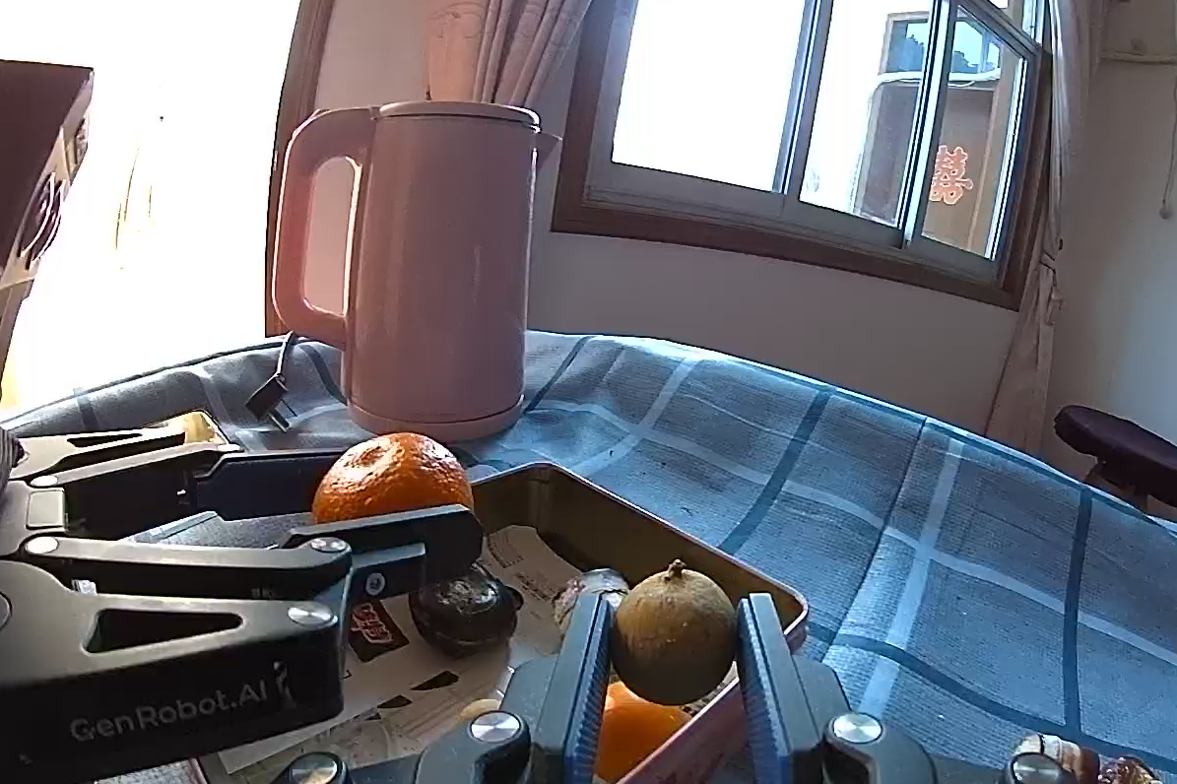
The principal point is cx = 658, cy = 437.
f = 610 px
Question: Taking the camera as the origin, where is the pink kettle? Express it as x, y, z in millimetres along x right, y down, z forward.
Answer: (-159, -83, 374)

